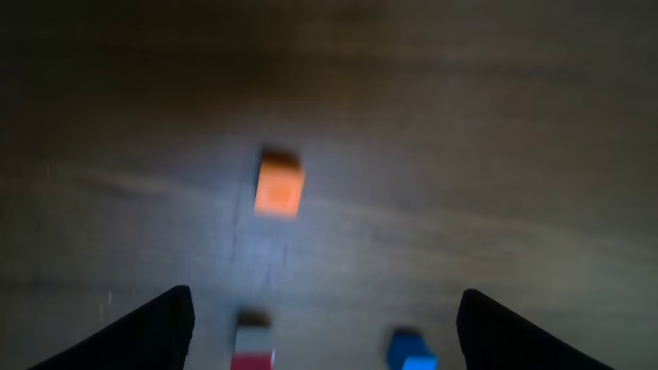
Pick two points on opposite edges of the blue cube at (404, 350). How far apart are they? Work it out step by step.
True span ≈ 3.2 cm
Edge pixels: (388, 350), (429, 350)
Apparent span = 429 - 388 = 41 px
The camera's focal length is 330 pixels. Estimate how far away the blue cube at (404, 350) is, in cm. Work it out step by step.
Depth = focal length × true span / apparent span = 330 × 3.2 / 41 = 25.8 cm
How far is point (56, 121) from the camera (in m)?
0.187
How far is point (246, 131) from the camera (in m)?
0.208
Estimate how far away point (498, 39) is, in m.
0.226
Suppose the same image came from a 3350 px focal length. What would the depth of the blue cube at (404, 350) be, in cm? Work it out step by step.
Depth = focal length × true span / apparent span = 3350 × 3.2 / 41 = 261.5 cm
